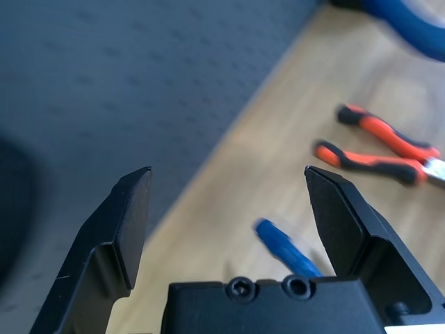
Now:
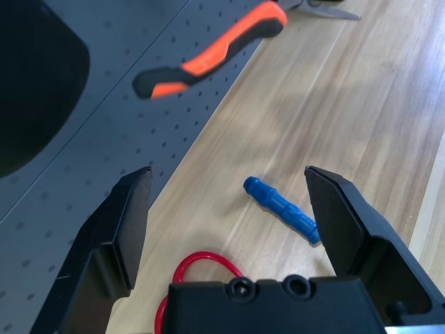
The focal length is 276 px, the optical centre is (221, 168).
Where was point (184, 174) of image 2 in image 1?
[190, 202]
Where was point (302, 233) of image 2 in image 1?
hidden
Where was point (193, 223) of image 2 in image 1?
[195, 260]
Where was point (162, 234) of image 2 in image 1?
[161, 268]
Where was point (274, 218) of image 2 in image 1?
[285, 268]
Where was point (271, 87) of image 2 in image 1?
[294, 110]
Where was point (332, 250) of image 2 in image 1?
on the gripper
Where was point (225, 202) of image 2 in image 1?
[232, 241]
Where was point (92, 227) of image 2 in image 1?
on the gripper
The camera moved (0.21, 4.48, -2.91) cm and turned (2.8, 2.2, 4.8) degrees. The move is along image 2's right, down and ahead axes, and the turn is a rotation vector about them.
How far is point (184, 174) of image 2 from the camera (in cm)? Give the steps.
Same point in image 1: (190, 202)
Lens distortion: small
Corrected for the turn = (190, 202) rotated by (-2.8, -2.2, -4.8) degrees = (183, 219)
Parallax in y = 219 - 174 = 45 px
Pixels from centre = 219 - 168 = 51 px
Depth = (focal length * move down - pixels from centre * move ahead) / parallax = (276 * 4.48 - 51 * (-2.91)) / 45 = (1236.48 - (-148.41)) / 45 = 1384.89 / 45 = 30.8 cm
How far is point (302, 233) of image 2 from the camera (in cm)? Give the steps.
Same point in image 1: hidden, so can't triangulate
Depth by eye ≈ 24.0 cm
